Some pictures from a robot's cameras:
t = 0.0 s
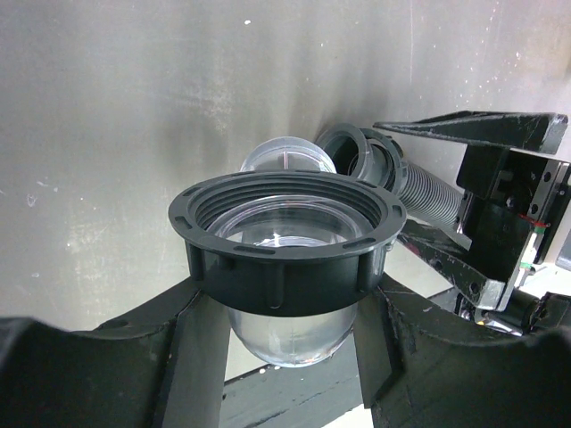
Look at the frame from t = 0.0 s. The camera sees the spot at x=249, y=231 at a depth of 12.8 cm.
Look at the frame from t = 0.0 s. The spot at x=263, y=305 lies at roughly 8.9 cm from the camera.
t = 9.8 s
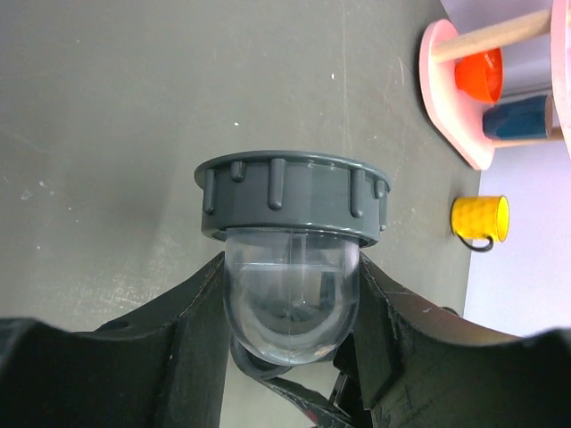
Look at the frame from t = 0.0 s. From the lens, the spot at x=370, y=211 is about 11.8 cm away.
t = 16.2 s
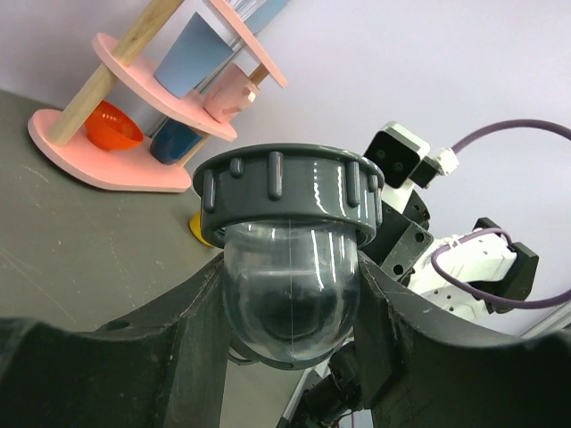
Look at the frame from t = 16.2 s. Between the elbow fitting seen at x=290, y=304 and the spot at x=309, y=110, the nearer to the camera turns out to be the elbow fitting seen at x=290, y=304.
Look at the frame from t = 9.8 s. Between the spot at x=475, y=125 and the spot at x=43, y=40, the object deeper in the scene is the spot at x=475, y=125.
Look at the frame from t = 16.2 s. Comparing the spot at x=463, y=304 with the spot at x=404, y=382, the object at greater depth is the spot at x=463, y=304.
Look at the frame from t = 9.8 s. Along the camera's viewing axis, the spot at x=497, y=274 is 79.1 cm out.
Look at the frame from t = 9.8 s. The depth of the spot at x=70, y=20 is 21.6 cm.
